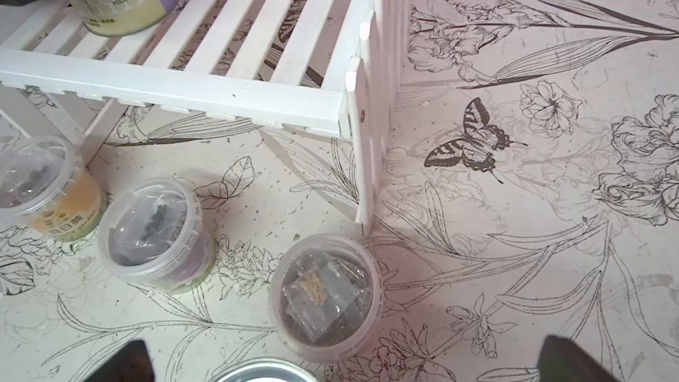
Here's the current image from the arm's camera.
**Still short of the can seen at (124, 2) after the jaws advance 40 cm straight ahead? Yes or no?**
No

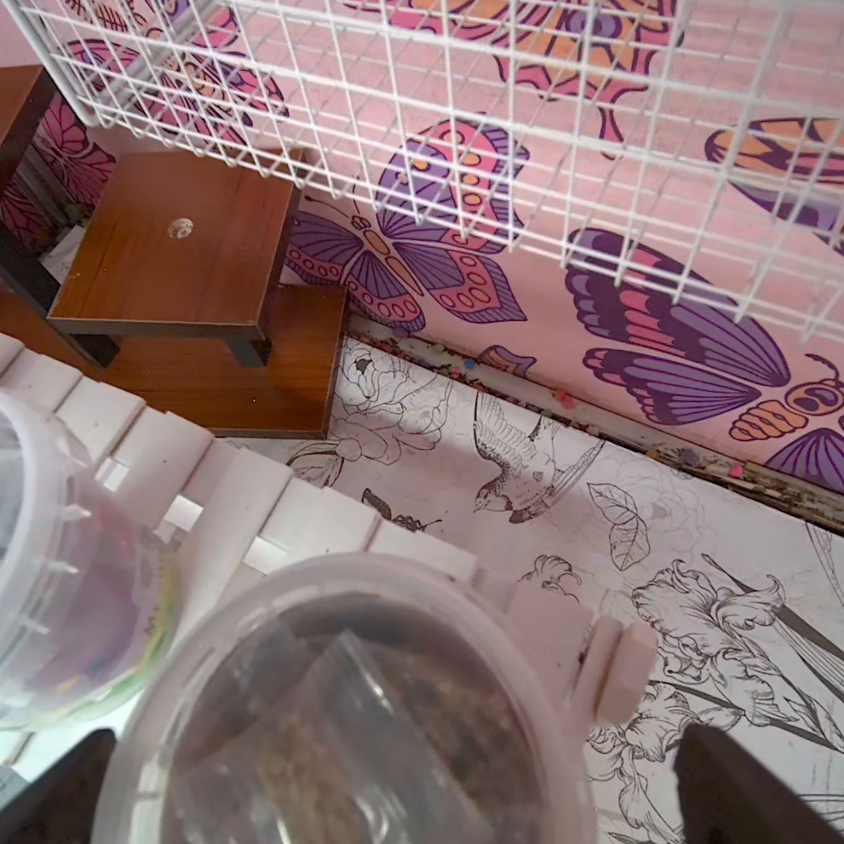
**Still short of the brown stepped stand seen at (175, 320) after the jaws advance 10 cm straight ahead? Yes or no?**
Yes

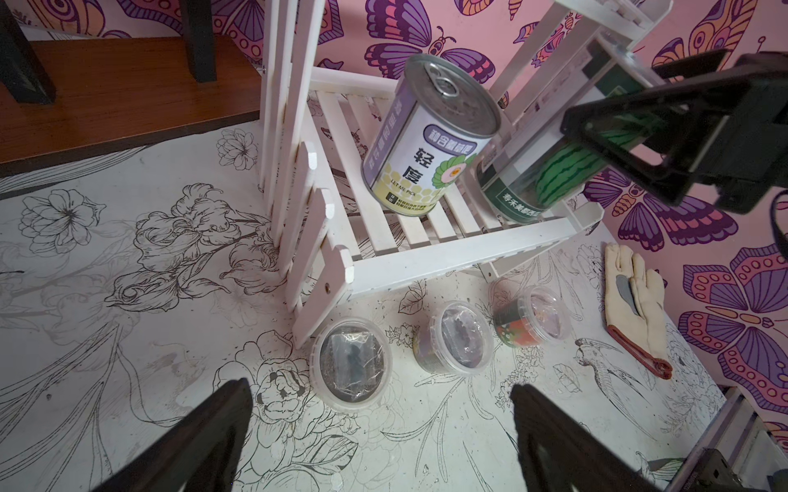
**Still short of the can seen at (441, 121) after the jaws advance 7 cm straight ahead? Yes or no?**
Yes

